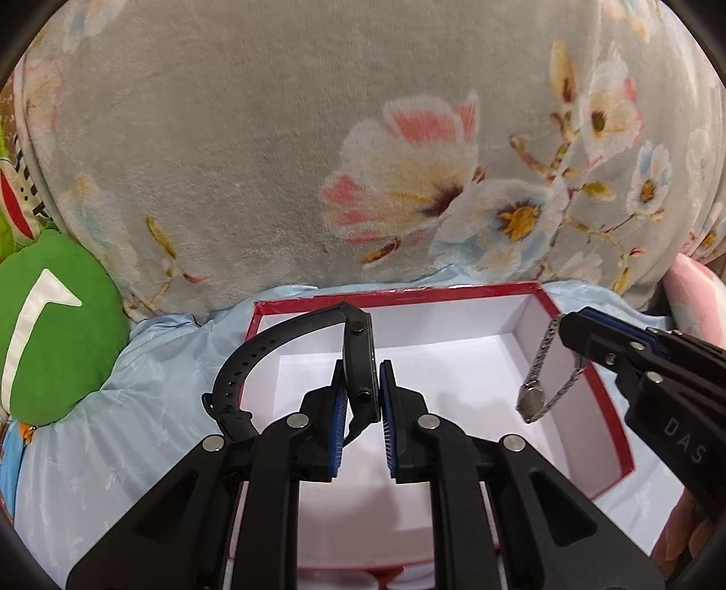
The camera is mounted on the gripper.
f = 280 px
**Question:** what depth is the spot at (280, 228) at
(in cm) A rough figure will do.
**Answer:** Approximately 31cm.

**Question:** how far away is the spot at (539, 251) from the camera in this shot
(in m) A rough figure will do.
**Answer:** About 0.38m from the camera.

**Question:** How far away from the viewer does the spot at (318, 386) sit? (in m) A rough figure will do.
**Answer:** About 0.30m.

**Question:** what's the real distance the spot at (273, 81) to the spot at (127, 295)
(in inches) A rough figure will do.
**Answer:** Somewhere around 16in.

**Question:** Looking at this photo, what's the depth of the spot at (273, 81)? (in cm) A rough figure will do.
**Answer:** Looks like 19cm.

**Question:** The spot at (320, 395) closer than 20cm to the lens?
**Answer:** yes

